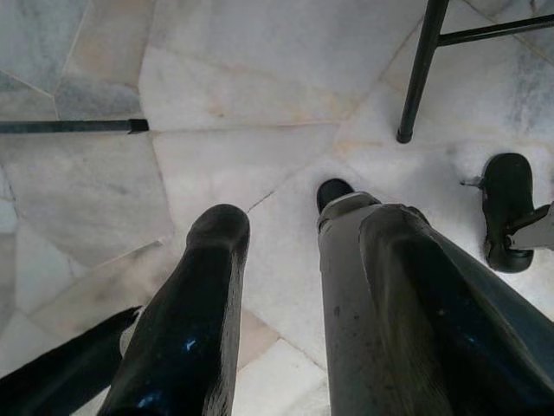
distance the marble floor near (x=260, y=79) and the chair leg near (x=420, y=74)

25.9 centimeters.

What's the as-the-crow-flies distance from the point at (x=331, y=101) to the point at (x=263, y=81)?

11.7 centimeters.

At what distance from the camera does the chair leg near (x=420, y=74) appear?

42.8 centimeters.

Find the depth of the marble floor near (x=260, y=79).

57.8 centimeters.

